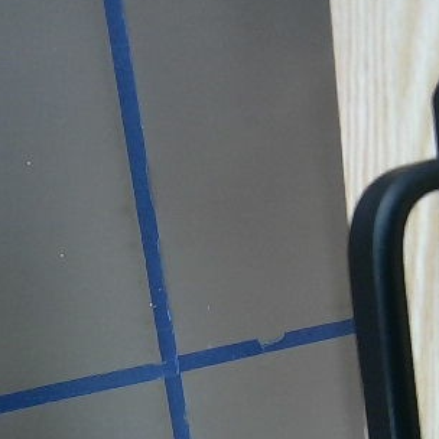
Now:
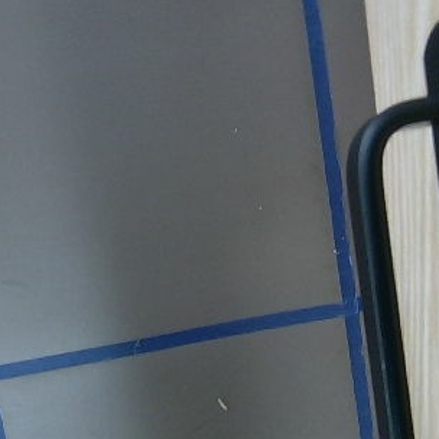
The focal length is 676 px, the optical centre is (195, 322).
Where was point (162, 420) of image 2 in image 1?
out of view
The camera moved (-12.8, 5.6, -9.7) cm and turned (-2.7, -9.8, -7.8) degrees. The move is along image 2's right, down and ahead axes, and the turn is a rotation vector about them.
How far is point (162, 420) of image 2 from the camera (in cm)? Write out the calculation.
In image 1: out of view, so can't triangulate
Depth ≈ 50.1 cm
